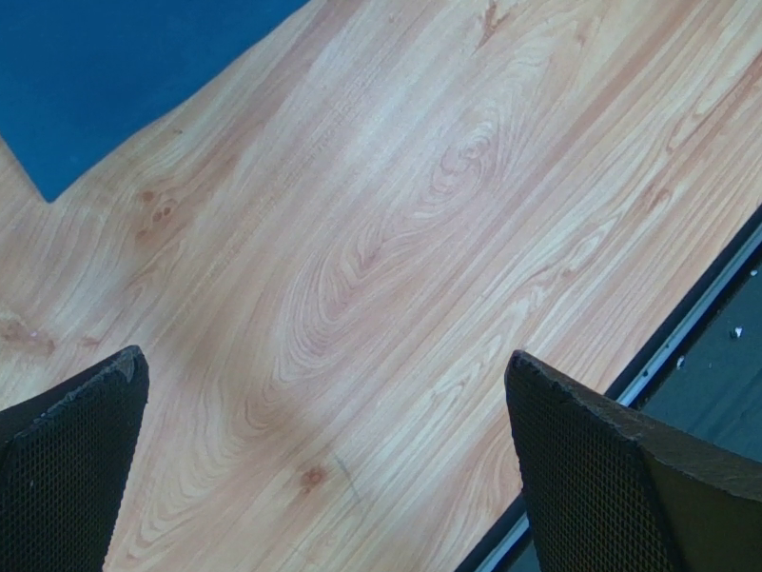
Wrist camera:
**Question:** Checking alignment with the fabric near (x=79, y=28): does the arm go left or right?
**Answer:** left

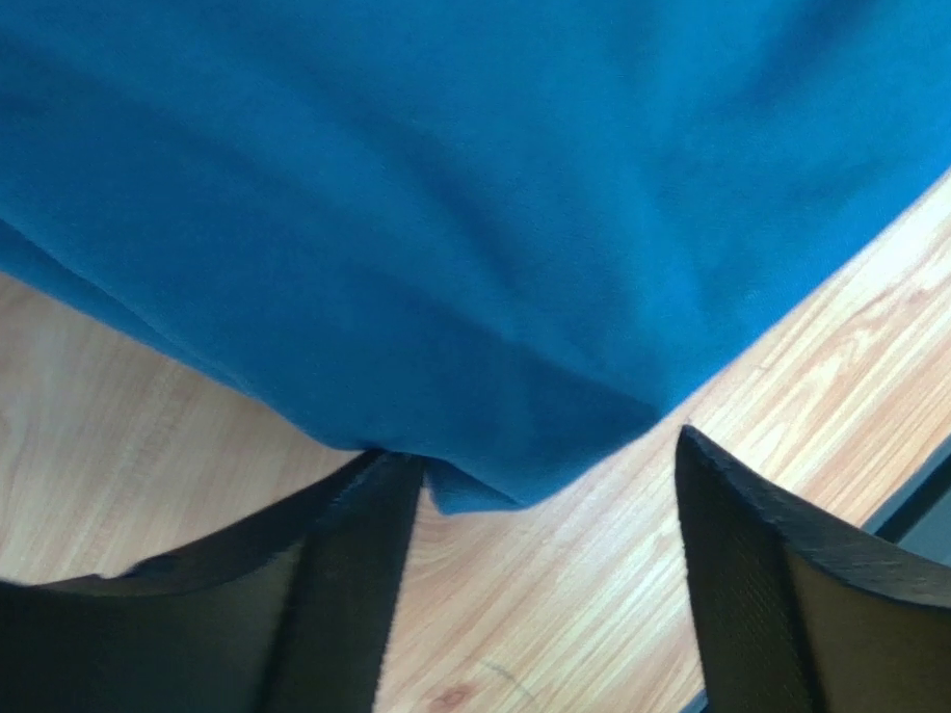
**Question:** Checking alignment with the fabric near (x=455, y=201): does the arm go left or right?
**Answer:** left

